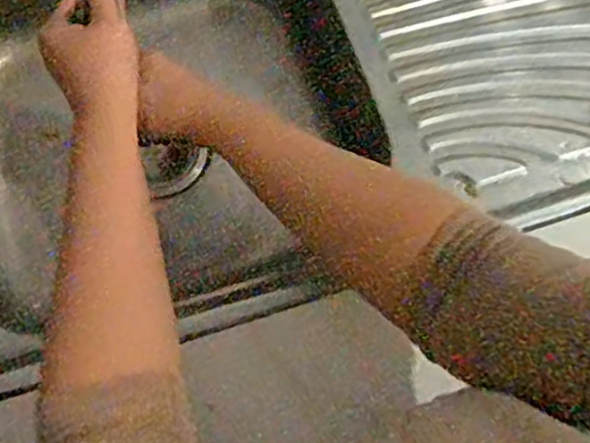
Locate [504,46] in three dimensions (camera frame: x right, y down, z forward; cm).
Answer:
(18.8, -16.0, 60.4)

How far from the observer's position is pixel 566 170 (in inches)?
22.40

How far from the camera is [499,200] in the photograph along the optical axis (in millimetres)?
554

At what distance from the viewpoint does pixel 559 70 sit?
599 mm

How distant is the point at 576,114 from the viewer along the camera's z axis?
0.59m

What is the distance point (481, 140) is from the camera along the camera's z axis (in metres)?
0.56

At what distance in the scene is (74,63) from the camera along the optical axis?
440mm

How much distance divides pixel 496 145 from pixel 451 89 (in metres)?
0.06

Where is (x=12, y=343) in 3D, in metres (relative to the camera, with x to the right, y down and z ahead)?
(-0.207, 0.086, 0.495)

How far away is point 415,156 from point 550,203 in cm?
10.9

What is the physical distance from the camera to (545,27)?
0.62 metres

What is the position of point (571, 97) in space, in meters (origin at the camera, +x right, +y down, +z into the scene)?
(0.237, -0.111, 0.592)

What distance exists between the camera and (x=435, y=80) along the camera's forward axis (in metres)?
0.58

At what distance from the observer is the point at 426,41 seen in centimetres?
59.2
